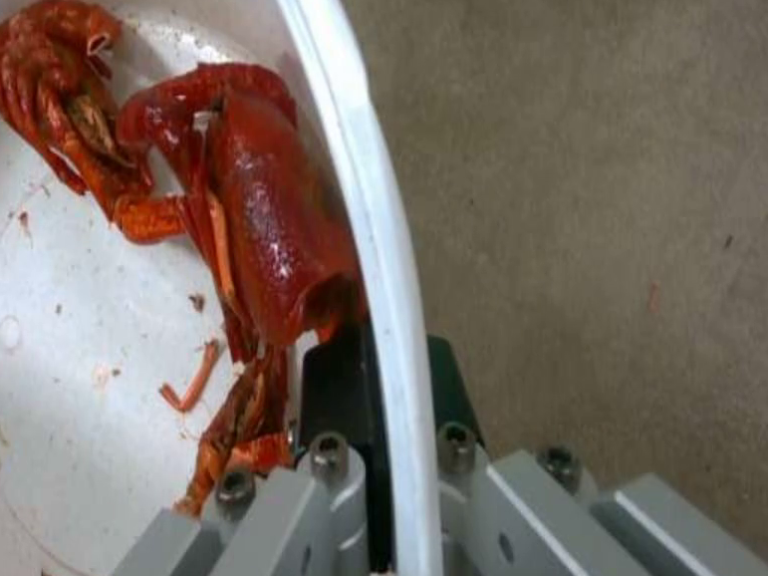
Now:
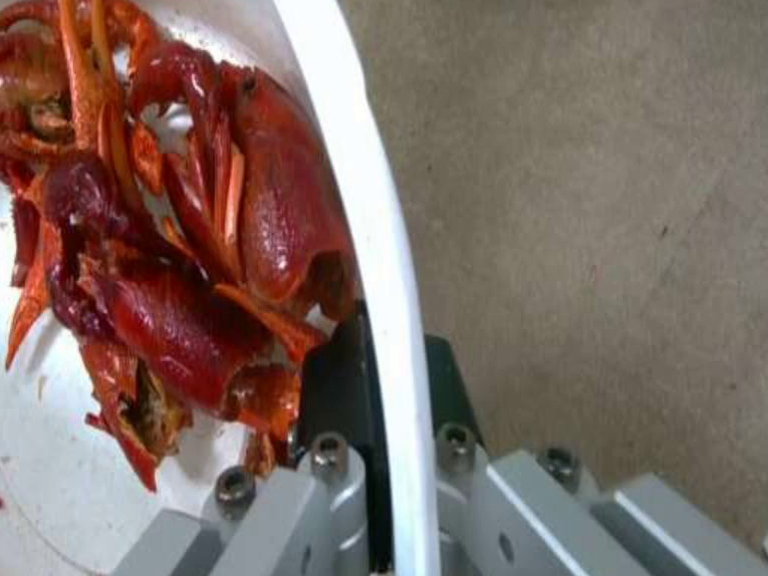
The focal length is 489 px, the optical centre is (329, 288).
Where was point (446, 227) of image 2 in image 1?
[492, 260]
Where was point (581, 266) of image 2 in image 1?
[640, 287]
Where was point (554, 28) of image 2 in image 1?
[593, 47]
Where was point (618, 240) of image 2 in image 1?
[678, 256]
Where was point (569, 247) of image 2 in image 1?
[625, 269]
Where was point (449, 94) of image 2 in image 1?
[487, 124]
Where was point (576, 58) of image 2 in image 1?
[619, 75]
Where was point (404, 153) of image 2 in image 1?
[443, 190]
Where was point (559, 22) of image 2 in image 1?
[598, 40]
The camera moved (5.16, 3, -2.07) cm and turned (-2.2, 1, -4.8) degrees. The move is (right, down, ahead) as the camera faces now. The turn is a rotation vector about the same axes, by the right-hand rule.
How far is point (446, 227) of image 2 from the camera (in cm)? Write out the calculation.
Same point in image 1: (492, 260)
Lens distortion: small, but non-square pixels can throw off triangulation
Depth ≈ 73.0 cm
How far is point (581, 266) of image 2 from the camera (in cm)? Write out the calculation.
Same point in image 1: (640, 287)
Lens distortion: small
Corrected for the turn = (640, 287) rotated by (2.2, -1, 4.8) degrees = (628, 294)
Disparity in x = 628 - 581 = 47 px
Pixels from centre = 628 - 329 = 299 px
Depth = (focal length * move right - pixels from centre * move ahead) / disparity = (489 * 5.16 - 299 * (-2.07)) / 47 = (2523.24 - (-618.93)) / 47 = 3142.17 / 47 = 66.9 cm
